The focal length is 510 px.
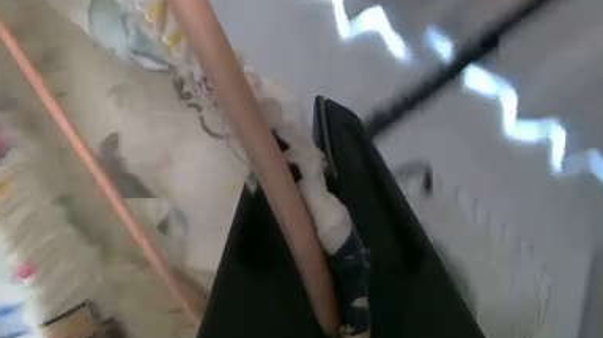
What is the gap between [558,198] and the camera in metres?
1.51

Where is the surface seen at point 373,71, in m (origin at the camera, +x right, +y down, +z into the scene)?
(0.195, -0.271, 1.411)

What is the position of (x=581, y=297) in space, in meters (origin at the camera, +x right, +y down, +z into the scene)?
(0.747, 0.343, 1.450)

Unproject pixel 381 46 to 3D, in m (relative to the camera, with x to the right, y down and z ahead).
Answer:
(0.223, -0.349, 1.445)

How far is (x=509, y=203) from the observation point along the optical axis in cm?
144.3

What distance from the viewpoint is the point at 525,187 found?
1.48 meters

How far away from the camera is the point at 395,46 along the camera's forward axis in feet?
4.76

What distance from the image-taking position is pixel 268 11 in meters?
1.35

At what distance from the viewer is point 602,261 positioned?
1.50 m

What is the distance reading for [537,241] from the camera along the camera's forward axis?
144.6 cm

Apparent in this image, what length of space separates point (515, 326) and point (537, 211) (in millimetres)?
656

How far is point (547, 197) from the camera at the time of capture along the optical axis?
4.898 ft

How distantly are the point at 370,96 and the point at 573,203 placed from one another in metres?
0.67

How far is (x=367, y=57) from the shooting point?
4.643ft
